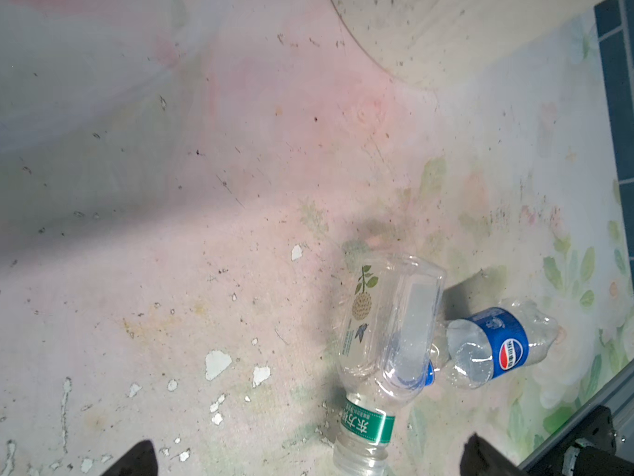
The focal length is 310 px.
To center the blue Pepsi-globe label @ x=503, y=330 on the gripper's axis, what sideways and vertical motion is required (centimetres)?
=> Go 17.5 centimetres to the right and 8.7 centimetres down.
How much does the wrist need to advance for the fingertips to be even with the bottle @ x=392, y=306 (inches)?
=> 5.1 inches more.
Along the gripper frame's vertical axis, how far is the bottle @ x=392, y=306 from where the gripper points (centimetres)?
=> In the end effector's frame, the vertical correction needed to align with the bottle @ x=392, y=306 is 4.2 centimetres down.
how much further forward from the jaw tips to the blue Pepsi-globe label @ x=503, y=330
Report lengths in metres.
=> 0.163 metres ahead.
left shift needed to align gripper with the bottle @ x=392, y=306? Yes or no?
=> no
